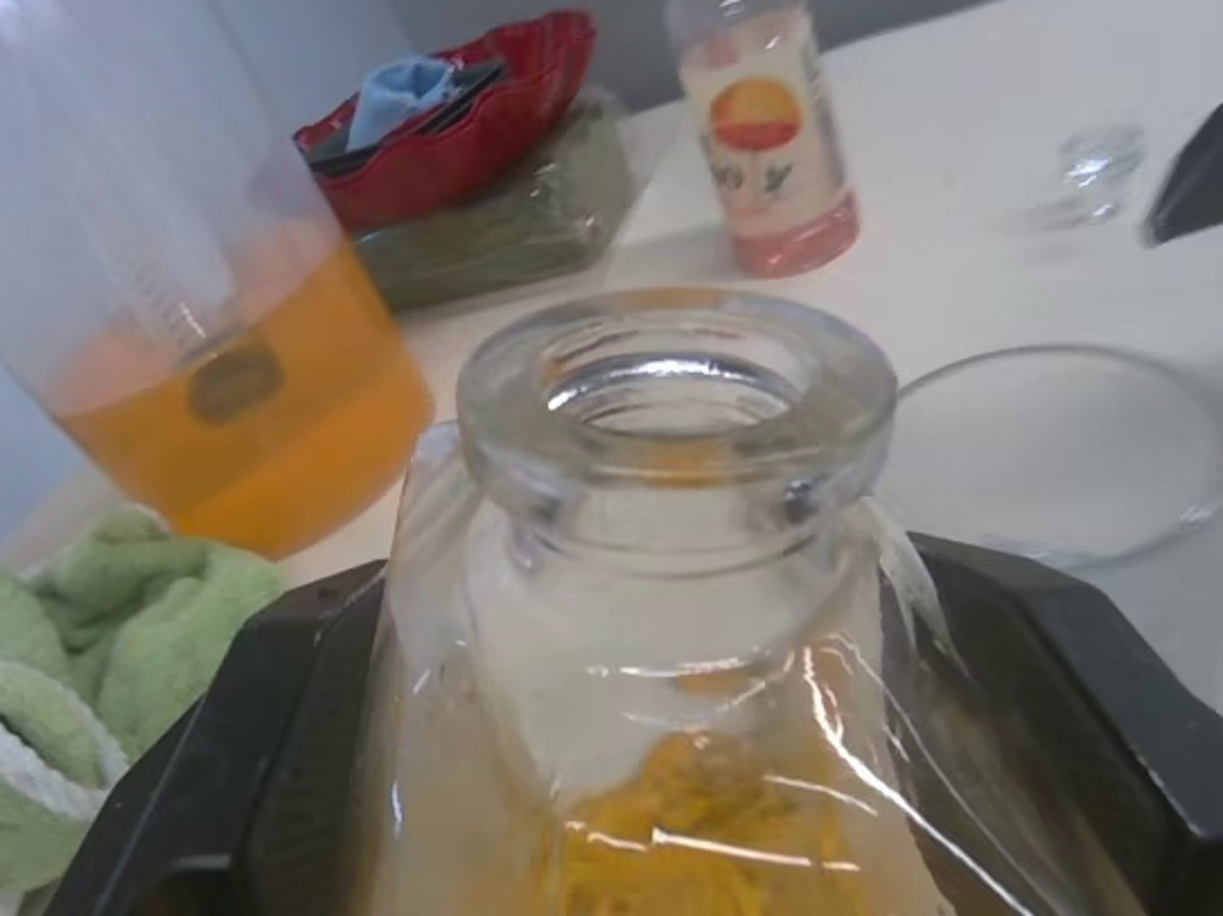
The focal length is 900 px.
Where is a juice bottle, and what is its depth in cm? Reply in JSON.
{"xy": [738, 21], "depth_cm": 36.6}
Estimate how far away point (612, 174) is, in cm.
53.2
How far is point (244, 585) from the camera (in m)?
0.362
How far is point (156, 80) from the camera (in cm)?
31.0
